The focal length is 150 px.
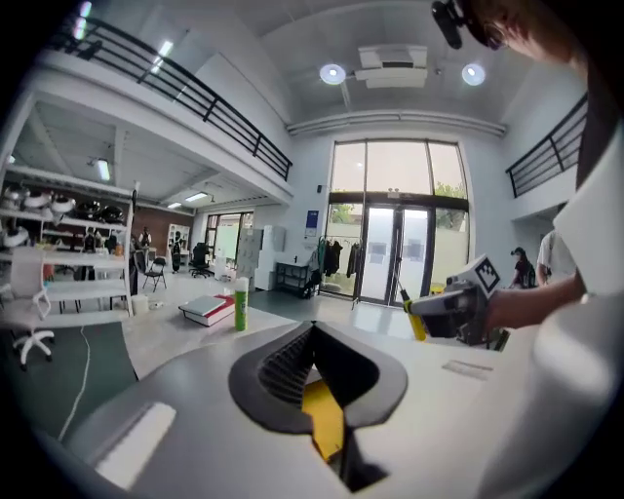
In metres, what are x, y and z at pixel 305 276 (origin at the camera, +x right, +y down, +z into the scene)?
(-0.118, 0.654, 3.500)

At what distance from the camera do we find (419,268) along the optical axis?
2.859 metres

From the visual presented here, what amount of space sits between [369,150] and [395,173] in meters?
1.012

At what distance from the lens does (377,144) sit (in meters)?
3.327

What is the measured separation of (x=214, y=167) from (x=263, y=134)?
66.85 inches

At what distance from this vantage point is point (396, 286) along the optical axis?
9.994 ft

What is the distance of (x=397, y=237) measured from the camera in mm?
3105

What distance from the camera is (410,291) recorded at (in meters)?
2.900

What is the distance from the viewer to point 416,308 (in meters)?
0.206

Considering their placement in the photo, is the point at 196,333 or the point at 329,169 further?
the point at 329,169

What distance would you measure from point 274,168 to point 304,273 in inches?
108.78

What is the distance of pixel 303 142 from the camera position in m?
3.857

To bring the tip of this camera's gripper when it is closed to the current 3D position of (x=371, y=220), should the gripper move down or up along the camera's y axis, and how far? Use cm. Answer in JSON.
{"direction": "up", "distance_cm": 74.5}

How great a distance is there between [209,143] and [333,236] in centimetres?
317.3

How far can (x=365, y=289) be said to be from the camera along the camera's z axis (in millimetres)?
3333

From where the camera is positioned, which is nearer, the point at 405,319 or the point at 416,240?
the point at 405,319

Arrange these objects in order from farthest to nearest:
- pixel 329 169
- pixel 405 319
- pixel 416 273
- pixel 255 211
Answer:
pixel 255 211
pixel 329 169
pixel 416 273
pixel 405 319

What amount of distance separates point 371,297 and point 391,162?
345.8 cm

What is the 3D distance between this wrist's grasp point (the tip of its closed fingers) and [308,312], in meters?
2.695

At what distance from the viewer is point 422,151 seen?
112.29 inches

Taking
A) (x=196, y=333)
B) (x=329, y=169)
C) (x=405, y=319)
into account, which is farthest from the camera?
(x=329, y=169)

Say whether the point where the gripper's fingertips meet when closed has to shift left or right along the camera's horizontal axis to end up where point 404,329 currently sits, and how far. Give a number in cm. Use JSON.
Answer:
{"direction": "right", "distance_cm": 155.1}

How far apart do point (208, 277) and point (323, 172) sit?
16.326 ft

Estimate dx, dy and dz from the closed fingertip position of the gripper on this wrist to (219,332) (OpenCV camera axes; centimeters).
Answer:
(-39.4, 30.4, 40.8)

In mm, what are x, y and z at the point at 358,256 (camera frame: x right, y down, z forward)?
(1073, 169, 3203)

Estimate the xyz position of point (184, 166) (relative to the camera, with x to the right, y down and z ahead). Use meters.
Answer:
(-2.638, -1.751, 2.269)

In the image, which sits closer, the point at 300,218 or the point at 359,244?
the point at 359,244
